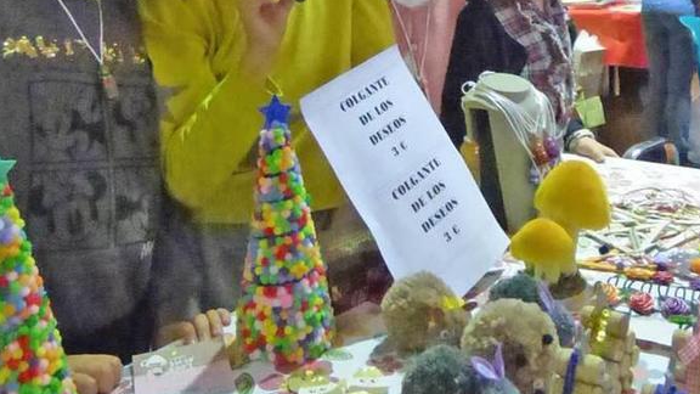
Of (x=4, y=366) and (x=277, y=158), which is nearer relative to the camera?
(x=4, y=366)

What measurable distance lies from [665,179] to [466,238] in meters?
0.50

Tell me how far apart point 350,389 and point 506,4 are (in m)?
0.63

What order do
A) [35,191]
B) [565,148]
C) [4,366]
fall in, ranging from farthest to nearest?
[565,148] > [35,191] > [4,366]

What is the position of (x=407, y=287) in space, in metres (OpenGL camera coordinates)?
(0.05, -0.08, -0.83)

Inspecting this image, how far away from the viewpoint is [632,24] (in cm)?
342

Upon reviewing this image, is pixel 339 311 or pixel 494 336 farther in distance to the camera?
pixel 339 311

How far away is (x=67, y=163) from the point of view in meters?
0.76

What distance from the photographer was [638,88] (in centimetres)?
336

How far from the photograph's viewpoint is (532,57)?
48.6 inches

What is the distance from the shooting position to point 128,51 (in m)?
0.81

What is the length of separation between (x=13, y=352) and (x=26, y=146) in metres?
0.18

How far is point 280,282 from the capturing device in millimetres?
798

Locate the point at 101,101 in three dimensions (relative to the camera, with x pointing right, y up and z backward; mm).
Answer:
(-206, 79, -782)

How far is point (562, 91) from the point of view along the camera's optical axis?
128 centimetres

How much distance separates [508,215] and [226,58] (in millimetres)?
393

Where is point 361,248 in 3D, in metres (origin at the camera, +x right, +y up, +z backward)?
(0.01, -0.05, -0.95)

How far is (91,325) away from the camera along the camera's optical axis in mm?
817

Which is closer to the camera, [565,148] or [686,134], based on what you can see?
[565,148]

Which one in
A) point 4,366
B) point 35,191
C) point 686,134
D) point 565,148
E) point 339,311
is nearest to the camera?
point 4,366

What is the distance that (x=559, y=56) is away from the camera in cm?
128

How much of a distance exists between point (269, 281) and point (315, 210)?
0.60 ft

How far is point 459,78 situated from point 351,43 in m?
0.21
